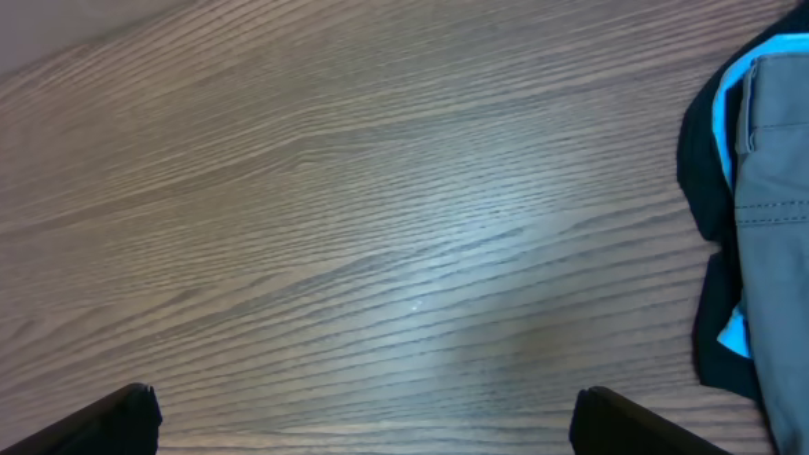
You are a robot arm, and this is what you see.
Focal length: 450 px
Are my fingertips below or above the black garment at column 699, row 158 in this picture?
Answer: In the picture, the fingertips are below the black garment at column 699, row 158.
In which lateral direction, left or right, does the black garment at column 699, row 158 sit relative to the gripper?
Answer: Going by the photo, right.
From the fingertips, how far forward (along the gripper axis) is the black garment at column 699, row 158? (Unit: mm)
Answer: About 196 millimetres, forward only.
